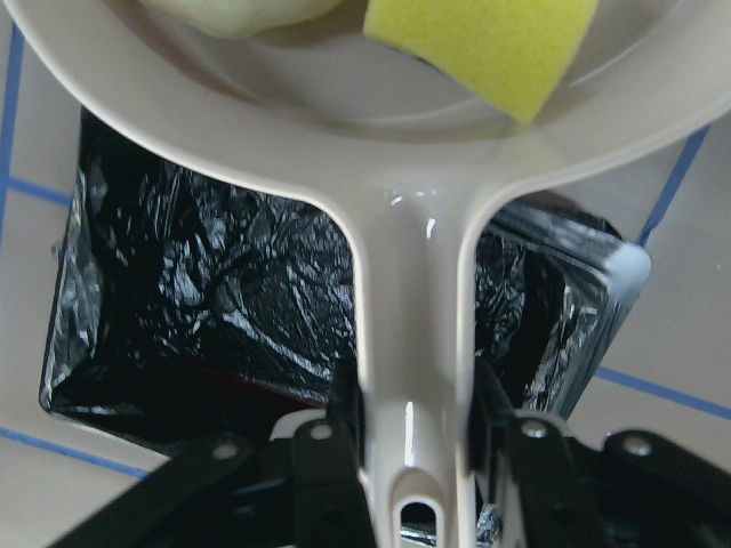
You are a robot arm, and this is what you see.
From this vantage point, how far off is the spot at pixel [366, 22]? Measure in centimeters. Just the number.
15.3
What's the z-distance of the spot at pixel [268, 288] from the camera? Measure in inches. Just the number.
14.4
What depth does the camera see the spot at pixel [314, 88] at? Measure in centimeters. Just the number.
17.9
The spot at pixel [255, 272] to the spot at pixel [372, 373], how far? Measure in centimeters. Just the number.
23.2
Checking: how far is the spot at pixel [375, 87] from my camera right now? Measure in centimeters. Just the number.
17.8
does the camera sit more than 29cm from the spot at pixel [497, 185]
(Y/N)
N
